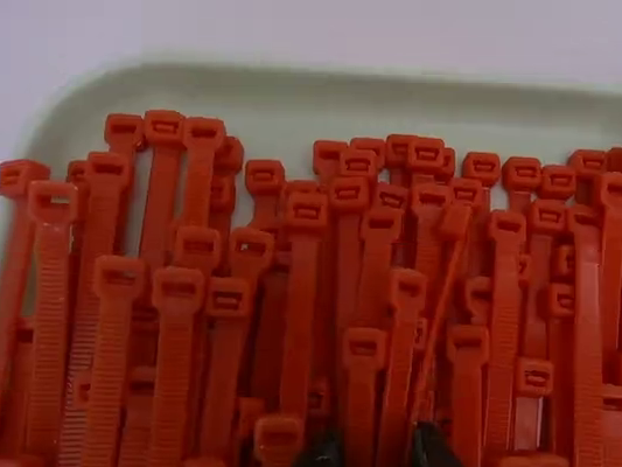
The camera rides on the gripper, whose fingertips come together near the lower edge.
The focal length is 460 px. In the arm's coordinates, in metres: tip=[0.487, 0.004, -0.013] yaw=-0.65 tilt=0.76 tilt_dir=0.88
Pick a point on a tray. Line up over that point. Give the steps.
Tray: pixel (278, 110)
Going straight down, the gripper lands at: (377, 450)
Error right in the image ≈ -0.025 m
Error up in the image ≈ 0.086 m
Image right, in the arm's axes = (cos(yaw), sin(yaw)) = (cos(-0.65), sin(-0.65)) = (0.796, -0.605)
Image up, in the arm's axes = (-sin(yaw), cos(yaw)) = (0.605, 0.796)
Move = error right × image right + error up × image up = -0.025 × (0.796, -0.605) + 0.086 × (0.605, 0.796) = (0.032, 0.084) m
Goal = tip + move = (0.487, 0.004) + (0.032, 0.084) = (0.519, 0.088) m
Distance to move = √(0.032² + 0.084²) = 0.090 m
Lined up before moving (within 0.02 m)? 0.090 ≥ 0.02, so no
